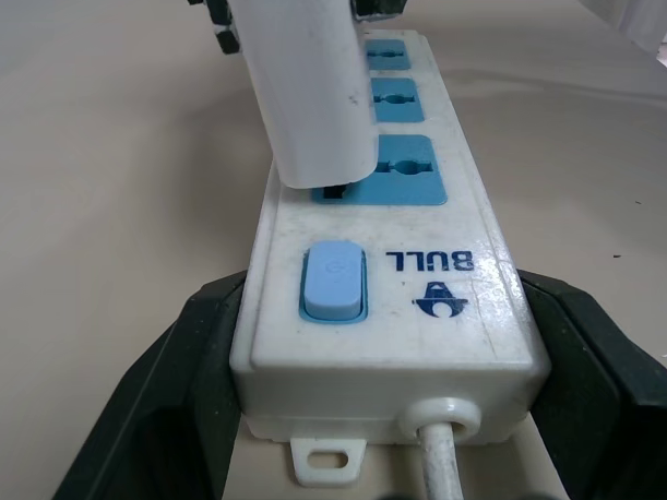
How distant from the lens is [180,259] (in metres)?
0.132

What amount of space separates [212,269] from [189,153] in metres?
0.066

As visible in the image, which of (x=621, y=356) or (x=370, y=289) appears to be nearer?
(x=621, y=356)

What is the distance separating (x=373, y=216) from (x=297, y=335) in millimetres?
35

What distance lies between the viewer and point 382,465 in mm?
92

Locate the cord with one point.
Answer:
(443, 466)

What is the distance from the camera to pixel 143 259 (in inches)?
5.17

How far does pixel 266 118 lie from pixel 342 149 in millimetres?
17

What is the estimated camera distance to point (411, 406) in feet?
0.258

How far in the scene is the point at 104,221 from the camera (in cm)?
14.4

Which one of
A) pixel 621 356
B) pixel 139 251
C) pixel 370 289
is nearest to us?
pixel 621 356

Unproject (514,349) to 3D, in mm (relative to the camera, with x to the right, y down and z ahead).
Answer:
(31, 17, 73)

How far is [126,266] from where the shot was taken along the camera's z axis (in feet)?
0.424

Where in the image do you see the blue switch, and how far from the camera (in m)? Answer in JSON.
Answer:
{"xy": [332, 277], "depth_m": 0.081}

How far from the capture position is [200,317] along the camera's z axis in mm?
75

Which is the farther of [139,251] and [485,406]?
[139,251]

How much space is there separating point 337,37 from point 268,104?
0.019 metres

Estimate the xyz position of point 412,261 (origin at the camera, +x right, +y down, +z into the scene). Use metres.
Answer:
(0.016, 0.002, 0.088)

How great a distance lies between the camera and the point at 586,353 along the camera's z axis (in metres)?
0.065
